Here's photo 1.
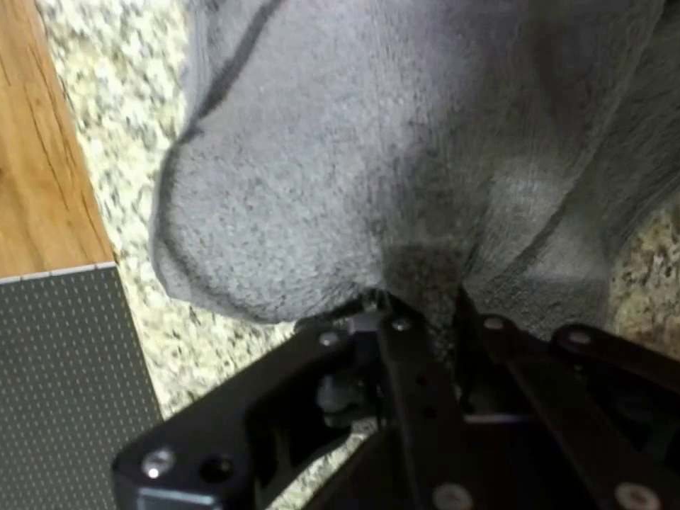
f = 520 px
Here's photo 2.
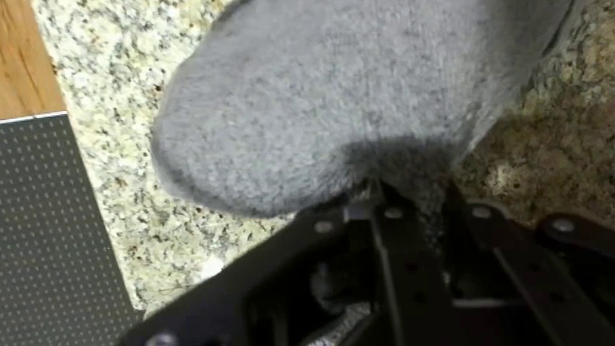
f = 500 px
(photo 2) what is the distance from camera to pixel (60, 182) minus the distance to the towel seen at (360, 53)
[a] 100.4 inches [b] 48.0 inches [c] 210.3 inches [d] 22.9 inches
[b]

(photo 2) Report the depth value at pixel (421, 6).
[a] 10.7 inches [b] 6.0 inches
[b]

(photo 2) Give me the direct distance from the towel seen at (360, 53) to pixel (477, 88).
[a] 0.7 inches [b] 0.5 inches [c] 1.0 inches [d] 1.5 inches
[d]

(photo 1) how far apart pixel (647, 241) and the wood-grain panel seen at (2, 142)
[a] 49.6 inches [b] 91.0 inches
[a]

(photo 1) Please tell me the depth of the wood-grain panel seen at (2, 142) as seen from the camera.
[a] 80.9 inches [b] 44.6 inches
[b]

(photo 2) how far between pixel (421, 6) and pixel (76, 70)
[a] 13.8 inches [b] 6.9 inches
[a]

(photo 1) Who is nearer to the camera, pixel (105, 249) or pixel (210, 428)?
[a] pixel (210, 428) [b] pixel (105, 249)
[a]

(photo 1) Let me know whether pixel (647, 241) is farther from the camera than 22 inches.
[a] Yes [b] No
[b]

